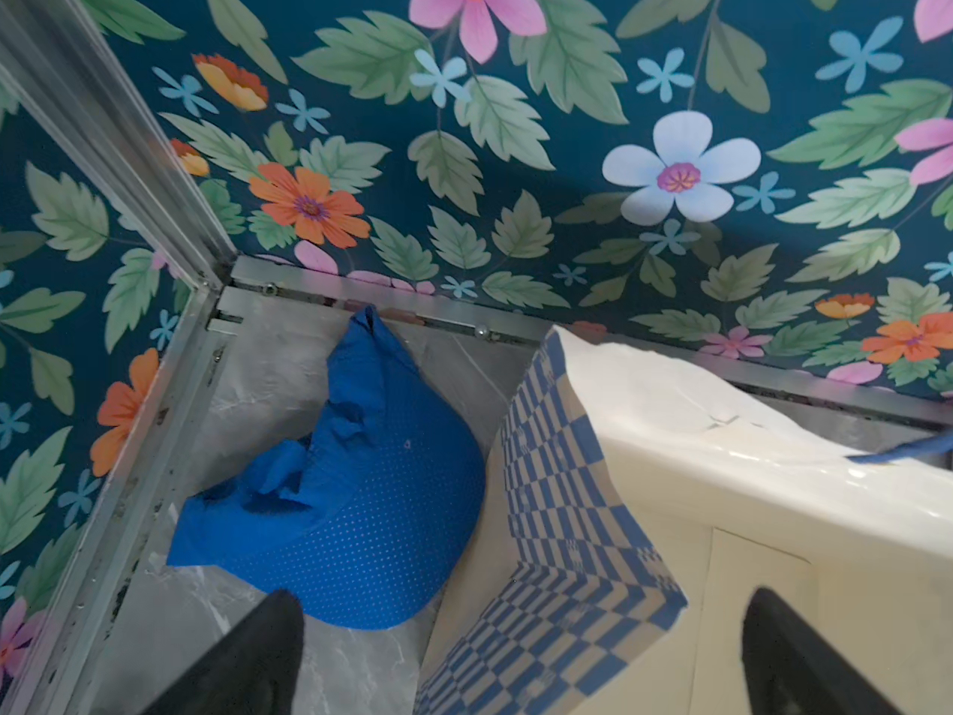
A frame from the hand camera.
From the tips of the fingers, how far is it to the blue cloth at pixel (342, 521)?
approx. 10.8 inches

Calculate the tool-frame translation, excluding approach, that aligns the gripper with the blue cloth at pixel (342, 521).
left: 4.6 inches and down: 6.5 inches

